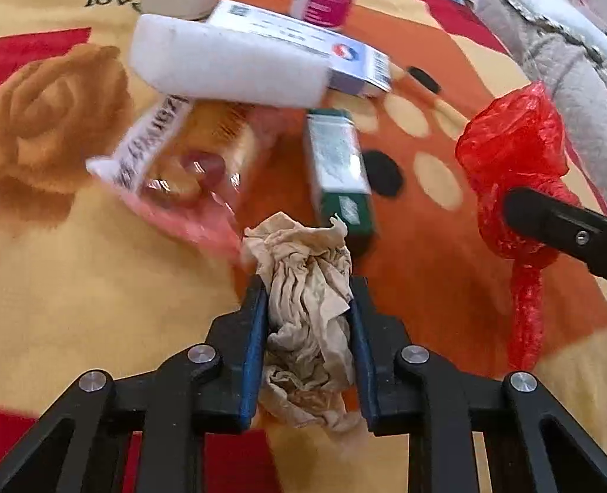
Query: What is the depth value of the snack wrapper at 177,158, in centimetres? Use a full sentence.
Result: The snack wrapper at 177,158 has a depth from the camera of 13.2 cm.
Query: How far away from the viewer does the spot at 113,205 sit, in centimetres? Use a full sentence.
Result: The z-distance from the camera to the spot at 113,205 is 14.6 cm.
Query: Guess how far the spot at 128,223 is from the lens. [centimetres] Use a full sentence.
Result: From the viewpoint of this photo, the spot at 128,223 is 14.5 cm away.
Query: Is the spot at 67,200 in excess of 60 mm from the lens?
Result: yes
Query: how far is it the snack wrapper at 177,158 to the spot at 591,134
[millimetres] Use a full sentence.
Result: A string stretched from the snack wrapper at 177,158 to the spot at 591,134 would measure 1053 mm.
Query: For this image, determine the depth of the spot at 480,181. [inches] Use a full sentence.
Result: The estimated depth of the spot at 480,181 from the camera is 5.7 in.
